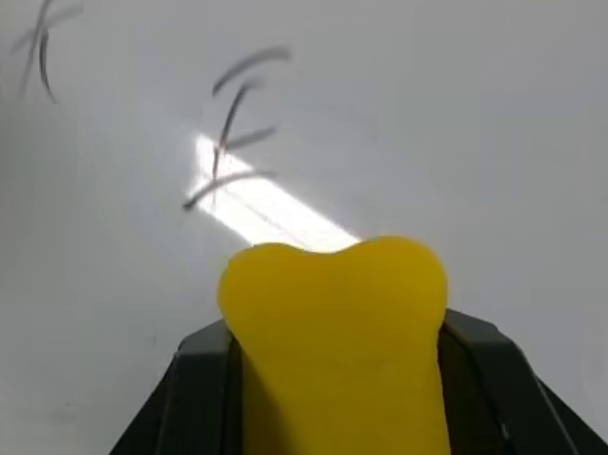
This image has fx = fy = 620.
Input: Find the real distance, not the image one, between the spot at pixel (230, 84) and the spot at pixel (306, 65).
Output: 0.022 m
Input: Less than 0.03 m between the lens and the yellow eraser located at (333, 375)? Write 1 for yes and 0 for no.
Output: 0
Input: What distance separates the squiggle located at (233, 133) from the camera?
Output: 0.177 m
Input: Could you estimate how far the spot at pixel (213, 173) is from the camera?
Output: 0.173 m
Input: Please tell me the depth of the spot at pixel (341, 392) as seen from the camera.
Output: 0.084 m
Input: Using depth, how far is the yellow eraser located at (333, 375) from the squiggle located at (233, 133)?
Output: 0.106 m
